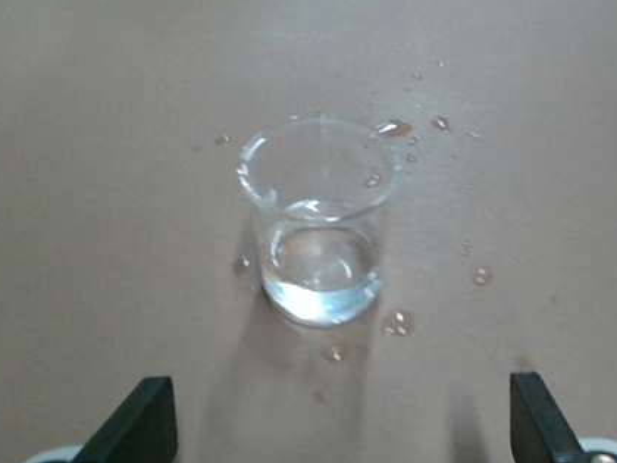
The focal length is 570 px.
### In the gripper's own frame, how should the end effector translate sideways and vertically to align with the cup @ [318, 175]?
1.7 cm left, 4.9 cm up.

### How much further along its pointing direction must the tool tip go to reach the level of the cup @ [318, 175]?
~9.5 cm.

